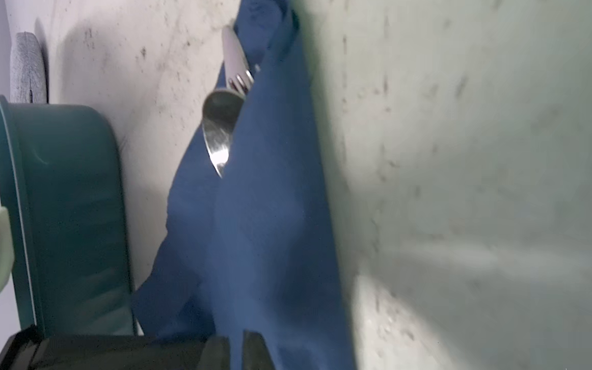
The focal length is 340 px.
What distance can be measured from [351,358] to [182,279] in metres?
0.101

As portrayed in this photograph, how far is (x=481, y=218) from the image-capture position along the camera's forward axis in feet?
0.286

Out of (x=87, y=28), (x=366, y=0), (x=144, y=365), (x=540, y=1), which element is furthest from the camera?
(x=87, y=28)

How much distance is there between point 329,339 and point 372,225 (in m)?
0.039

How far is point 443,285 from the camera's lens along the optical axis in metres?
0.096

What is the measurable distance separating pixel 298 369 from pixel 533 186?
0.286 feet

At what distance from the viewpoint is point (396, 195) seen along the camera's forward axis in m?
0.099

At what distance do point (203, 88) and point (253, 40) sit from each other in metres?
0.041

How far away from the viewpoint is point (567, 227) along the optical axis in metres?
0.078

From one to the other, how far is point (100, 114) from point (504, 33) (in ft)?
0.780

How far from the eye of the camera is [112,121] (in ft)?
0.742

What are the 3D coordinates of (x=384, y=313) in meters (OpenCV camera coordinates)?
(0.024, 0.034, 0.109)

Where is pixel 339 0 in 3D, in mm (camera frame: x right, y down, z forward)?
(12, -49, 97)

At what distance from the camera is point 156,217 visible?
0.203 m

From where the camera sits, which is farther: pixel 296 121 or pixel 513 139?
pixel 296 121

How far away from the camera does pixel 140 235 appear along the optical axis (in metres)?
0.224

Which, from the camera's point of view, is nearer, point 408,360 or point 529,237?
point 529,237

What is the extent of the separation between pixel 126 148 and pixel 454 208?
20.1 centimetres

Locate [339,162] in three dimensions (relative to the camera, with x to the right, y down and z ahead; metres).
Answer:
(0.012, -0.007, 0.108)

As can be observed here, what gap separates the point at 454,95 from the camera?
0.278ft

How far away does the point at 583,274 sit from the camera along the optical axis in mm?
78

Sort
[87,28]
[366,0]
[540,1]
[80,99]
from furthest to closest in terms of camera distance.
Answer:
1. [80,99]
2. [87,28]
3. [366,0]
4. [540,1]

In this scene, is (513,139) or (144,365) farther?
(144,365)
